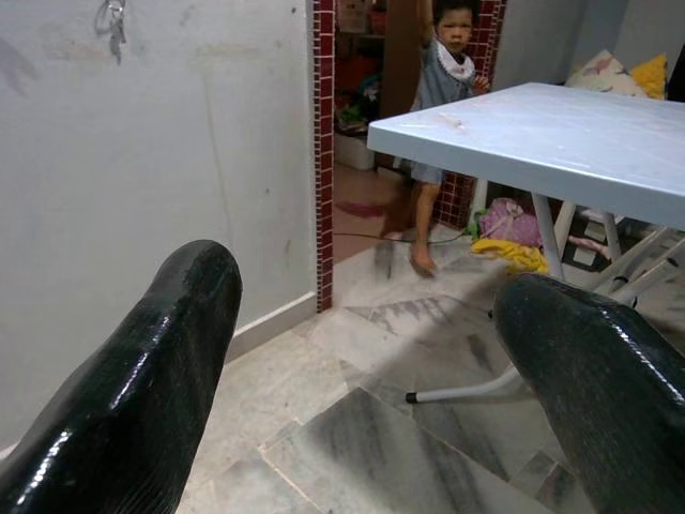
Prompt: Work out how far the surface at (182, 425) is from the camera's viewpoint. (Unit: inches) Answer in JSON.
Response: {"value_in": 2.8}

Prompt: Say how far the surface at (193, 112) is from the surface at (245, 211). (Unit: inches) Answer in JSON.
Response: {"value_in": 10.7}

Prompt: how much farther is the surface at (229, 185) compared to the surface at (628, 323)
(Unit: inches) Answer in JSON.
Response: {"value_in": 38.1}

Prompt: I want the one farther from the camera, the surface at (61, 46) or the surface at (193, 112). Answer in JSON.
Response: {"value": "surface at (193, 112)"}

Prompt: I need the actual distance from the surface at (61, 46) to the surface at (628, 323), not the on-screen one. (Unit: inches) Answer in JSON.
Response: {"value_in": 35.6}

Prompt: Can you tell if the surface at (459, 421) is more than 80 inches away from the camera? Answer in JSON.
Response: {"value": false}

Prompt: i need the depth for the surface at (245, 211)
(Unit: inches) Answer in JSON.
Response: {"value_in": 43.2}

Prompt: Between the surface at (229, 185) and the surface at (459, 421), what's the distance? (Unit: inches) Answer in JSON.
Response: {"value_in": 31.3}

